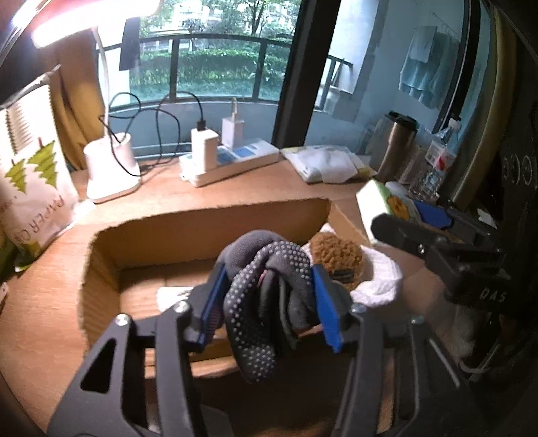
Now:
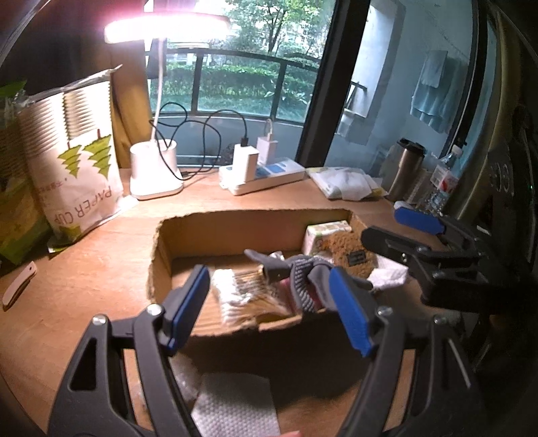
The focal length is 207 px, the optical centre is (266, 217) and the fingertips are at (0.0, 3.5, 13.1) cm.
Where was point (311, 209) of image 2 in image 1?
[276, 201]
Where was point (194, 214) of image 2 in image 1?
[131, 221]
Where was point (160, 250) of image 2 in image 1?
[96, 267]
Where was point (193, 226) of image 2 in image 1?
[135, 233]
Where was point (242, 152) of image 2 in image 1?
[200, 137]
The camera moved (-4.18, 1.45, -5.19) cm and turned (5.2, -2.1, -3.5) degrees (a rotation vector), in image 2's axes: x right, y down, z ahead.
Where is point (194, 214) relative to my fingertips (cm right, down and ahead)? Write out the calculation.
Same point in image 1: (131, 221)
Lens distortion: too large to triangulate
Depth by eye ≈ 21.6 cm
Right of the camera ≈ -7.8 cm
Down from the camera ≈ -0.3 cm
From the fingertips = (right, down, depth) - fingertips = (-7.8, -0.3, 21.6) - (0.0, 3.5, 13.1) = (-7.8, -3.8, 8.5) cm
Between the fingers? no
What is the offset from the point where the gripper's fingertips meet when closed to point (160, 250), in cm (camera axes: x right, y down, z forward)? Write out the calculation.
Same point in image 1: (96, 267)
Lens distortion: too large to triangulate
Depth by eye ≈ 18.7 cm
Right of the camera ≈ -10.8 cm
Down from the camera ≈ 3.4 cm
From the fingertips = (right, down, depth) - fingertips = (-10.8, 3.4, 18.7) - (0.0, 3.5, 13.1) = (-10.8, -0.1, 5.6) cm
Between the fingers? no
